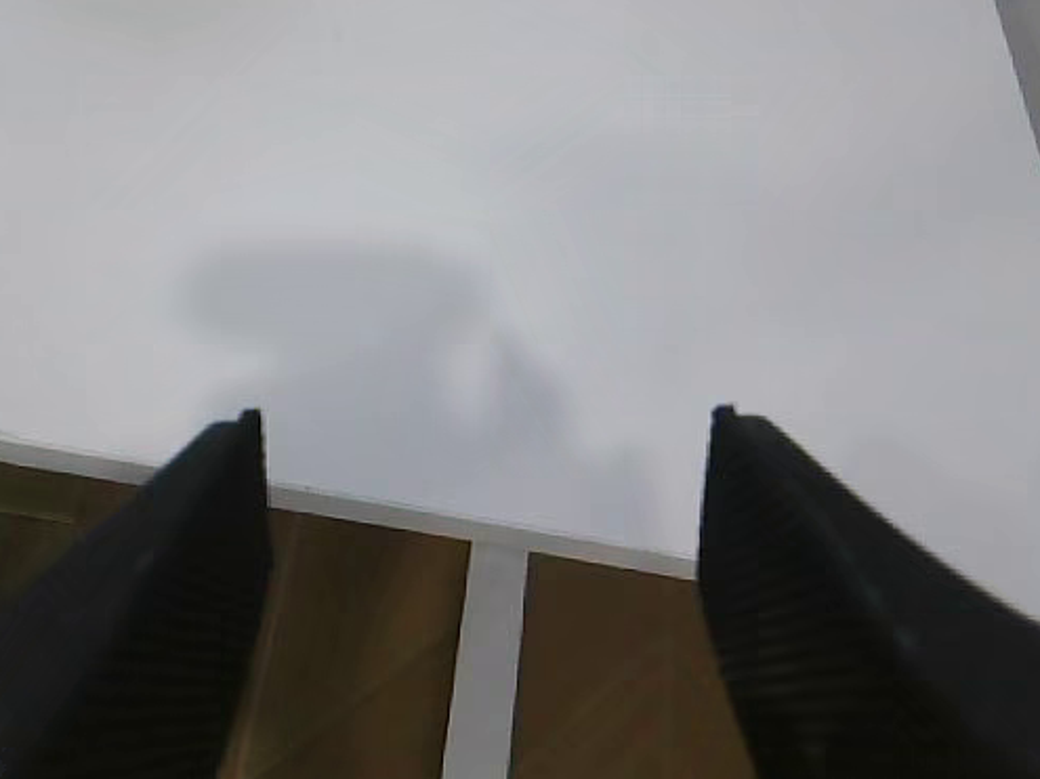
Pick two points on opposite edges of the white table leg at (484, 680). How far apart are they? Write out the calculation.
Actual span: about 5.9 cm
Edges: (456, 677), (515, 684)
Span in pixels = sqrt((515 - 456)^2 + (684 - 677)^2) = 59 px
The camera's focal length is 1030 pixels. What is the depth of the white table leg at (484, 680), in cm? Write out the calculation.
Depth = focal length * actual span / span in pixels = 1030 * 5.9 / 59 = 103.0 cm
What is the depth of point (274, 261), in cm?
36.9
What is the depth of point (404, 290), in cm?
37.3
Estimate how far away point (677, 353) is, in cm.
38.3
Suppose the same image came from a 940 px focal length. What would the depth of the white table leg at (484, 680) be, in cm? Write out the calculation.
Depth = focal length * actual span / span in pixels = 940 * 5.9 / 59 = 94.0 cm
